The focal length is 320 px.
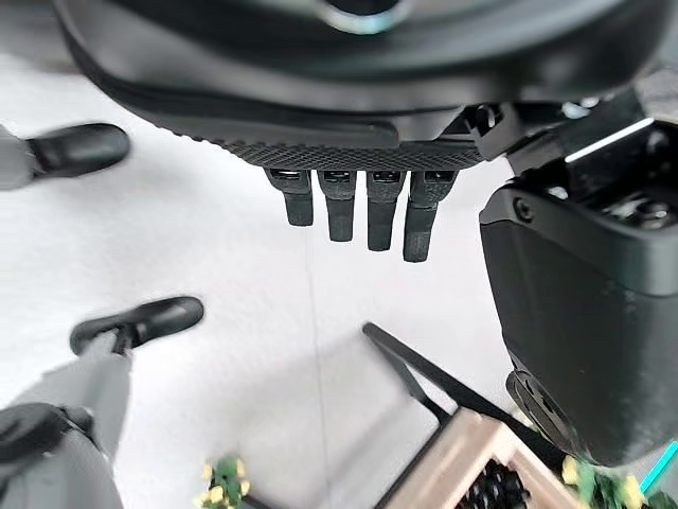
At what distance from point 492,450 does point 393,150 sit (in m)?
0.417

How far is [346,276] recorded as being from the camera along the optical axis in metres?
0.690

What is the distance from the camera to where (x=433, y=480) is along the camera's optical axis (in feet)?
1.334

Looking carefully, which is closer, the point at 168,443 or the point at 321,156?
the point at 321,156

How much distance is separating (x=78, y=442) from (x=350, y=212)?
240 mm

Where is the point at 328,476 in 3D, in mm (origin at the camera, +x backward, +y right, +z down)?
(-769, -66, 497)

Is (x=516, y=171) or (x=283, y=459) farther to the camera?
(x=283, y=459)

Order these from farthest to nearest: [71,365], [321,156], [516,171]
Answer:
[71,365], [321,156], [516,171]

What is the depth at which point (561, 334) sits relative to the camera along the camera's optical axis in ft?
0.213

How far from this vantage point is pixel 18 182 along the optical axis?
42.1 centimetres

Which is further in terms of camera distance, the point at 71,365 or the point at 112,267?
the point at 112,267

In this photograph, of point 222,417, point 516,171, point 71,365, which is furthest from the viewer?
point 222,417

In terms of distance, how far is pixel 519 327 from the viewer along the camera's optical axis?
0.077 meters

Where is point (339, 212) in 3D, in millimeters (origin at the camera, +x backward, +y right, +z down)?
(-146, -8, -25)

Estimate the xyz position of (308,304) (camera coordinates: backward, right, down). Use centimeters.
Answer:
(-65.8, -9.8, 7.7)

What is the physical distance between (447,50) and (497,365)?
1.150 metres

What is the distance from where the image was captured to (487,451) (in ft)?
1.257

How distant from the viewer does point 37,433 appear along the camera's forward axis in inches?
7.69

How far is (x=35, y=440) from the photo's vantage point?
0.192 metres

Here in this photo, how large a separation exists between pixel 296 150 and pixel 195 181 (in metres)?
0.514

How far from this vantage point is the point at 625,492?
1.108 feet

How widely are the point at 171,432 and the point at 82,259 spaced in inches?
12.88

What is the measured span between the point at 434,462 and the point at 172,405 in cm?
44.8
